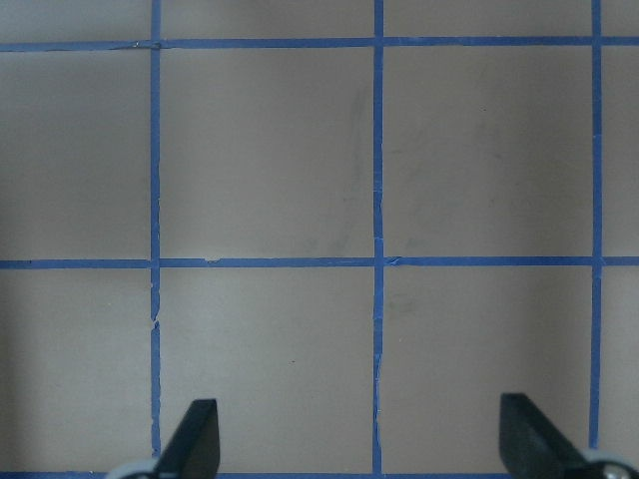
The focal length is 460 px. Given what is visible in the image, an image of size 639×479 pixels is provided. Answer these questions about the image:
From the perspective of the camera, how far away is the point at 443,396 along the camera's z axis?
1.656 feet

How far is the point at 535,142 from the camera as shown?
498mm

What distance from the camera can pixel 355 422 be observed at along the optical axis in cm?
50.6

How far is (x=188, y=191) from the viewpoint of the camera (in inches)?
19.78

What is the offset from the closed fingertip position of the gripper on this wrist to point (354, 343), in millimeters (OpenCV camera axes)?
(25, 54, 344)

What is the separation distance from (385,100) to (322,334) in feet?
0.862

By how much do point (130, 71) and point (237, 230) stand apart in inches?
8.14

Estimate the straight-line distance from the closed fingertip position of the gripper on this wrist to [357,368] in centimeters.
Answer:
35.5

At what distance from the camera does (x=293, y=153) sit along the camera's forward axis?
501mm

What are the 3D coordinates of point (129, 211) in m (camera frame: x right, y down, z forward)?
(-0.208, -0.032, 0.503)

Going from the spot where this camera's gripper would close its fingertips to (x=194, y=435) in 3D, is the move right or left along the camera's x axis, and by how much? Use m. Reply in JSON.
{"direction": "left", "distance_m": 0.046}

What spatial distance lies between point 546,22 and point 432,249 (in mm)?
273

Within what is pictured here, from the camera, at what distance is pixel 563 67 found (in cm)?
49.6

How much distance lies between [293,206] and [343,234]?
2.48 inches

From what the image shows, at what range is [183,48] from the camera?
0.500 meters

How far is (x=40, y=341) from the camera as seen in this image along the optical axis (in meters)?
0.506

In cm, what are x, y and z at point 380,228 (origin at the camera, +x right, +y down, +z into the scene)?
(6.5, -1.4, 50.2)

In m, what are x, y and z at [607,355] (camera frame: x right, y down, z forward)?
(0.312, 0.125, 0.502)

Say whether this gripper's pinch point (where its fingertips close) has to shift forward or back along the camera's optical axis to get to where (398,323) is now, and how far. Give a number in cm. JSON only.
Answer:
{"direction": "forward", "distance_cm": 34.3}

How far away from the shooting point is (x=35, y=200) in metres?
0.503

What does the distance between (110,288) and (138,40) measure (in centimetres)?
27.1

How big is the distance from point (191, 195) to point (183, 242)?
53 mm
